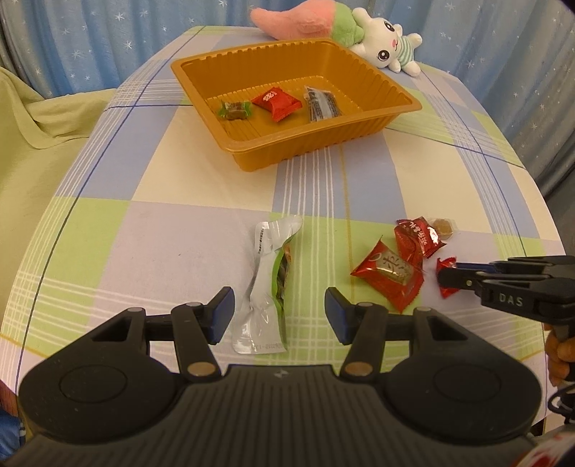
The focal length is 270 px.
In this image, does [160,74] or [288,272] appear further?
[160,74]

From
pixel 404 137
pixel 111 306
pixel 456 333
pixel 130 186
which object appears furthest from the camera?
pixel 404 137

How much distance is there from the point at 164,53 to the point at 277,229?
49.1 cm

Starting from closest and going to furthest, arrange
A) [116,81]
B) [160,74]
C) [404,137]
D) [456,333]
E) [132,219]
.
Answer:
[456,333] < [132,219] < [404,137] < [160,74] < [116,81]

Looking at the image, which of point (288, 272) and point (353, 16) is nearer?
point (288, 272)

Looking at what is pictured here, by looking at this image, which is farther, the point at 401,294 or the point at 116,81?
the point at 116,81

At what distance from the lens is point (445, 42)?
0.550m

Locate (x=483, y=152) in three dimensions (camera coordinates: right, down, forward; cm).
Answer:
(37.8, -14.2, 38.0)

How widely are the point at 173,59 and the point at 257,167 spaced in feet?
1.179

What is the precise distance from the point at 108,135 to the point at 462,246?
0.476 m

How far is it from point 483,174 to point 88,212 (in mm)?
557

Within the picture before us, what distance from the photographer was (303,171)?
11.52 inches

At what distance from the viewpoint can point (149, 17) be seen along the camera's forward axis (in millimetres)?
565

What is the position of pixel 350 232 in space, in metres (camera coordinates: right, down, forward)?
(0.068, 0.004, 0.257)

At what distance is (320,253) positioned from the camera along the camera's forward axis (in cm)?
24.1

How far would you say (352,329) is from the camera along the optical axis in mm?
94

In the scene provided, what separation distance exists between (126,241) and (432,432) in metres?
0.260

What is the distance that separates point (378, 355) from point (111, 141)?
0.371m

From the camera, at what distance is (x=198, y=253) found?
8.97 inches

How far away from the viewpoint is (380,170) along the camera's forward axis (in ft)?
1.018

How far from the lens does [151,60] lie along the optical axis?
0.420 metres

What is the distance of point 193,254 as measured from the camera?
22.7 centimetres

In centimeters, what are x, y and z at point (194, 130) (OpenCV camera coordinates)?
(-10.9, -12.3, 31.1)
